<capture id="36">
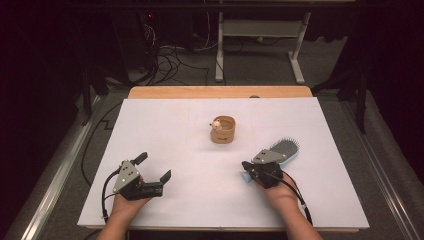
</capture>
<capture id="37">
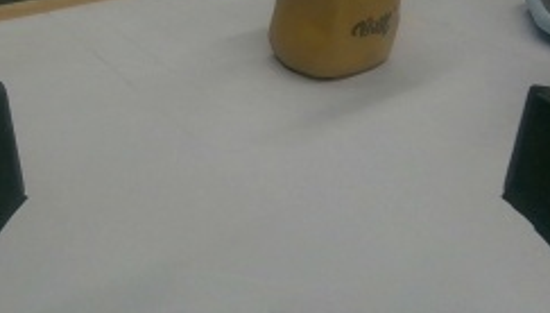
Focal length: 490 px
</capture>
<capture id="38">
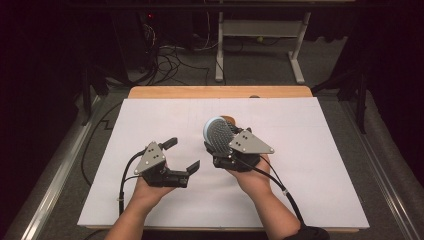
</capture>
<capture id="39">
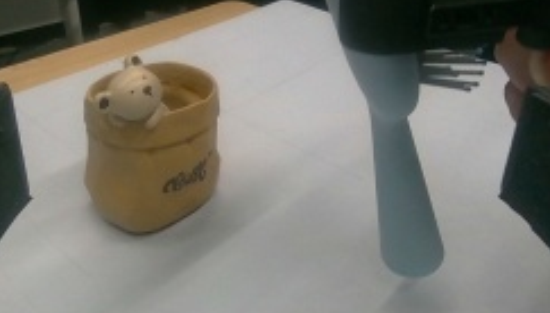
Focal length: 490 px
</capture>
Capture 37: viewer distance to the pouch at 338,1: 11 inches.
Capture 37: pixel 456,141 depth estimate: 10 inches.
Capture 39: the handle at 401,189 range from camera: 8 inches.
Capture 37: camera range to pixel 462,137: 11 inches.
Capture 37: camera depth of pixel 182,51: 13 inches.
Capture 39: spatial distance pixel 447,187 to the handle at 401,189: 7 inches.
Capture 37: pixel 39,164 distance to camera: 9 inches.
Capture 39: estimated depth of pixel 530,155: 4 inches.
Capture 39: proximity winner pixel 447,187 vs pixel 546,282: Pixel 546,282.
